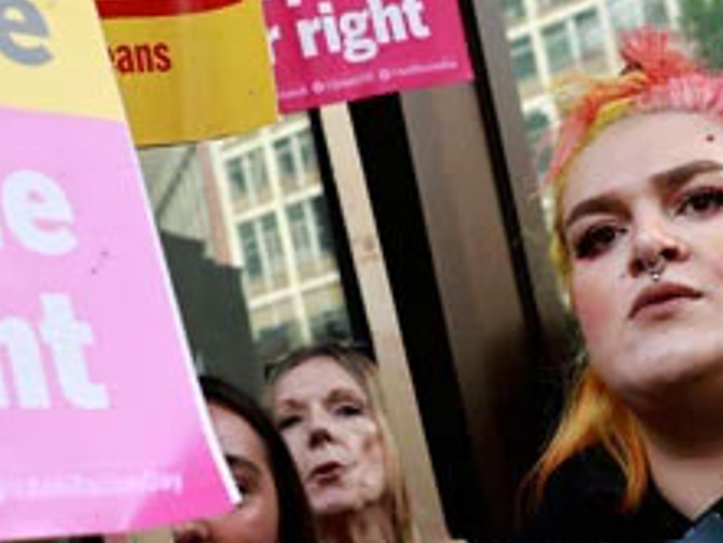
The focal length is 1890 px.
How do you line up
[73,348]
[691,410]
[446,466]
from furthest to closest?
[446,466] > [691,410] > [73,348]

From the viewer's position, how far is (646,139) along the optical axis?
200 cm

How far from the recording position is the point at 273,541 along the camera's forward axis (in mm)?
2789

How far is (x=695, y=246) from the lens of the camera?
1.89 m

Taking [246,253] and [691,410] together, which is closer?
[691,410]

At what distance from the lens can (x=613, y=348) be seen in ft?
6.15

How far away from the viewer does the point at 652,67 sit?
216 cm

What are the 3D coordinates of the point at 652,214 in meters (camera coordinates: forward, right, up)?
(1.92, 0.30, 0.06)

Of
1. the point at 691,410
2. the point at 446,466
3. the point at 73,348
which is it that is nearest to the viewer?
the point at 73,348

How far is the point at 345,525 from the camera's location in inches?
138

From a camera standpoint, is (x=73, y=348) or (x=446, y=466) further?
(x=446, y=466)

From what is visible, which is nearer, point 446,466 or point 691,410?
point 691,410

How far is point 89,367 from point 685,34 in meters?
1.04

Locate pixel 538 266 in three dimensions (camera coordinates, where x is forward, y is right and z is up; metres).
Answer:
(4.56, 0.42, 0.01)

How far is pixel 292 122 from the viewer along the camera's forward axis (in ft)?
15.9

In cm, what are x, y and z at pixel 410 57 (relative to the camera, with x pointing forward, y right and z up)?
(354, 9, 40)

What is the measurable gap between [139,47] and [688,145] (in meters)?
0.82

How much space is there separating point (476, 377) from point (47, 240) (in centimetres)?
286

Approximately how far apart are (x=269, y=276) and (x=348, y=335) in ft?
0.77

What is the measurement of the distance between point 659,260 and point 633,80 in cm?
34

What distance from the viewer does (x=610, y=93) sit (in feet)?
7.02

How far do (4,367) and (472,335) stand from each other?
294cm

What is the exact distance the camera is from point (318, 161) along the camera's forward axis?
4716mm
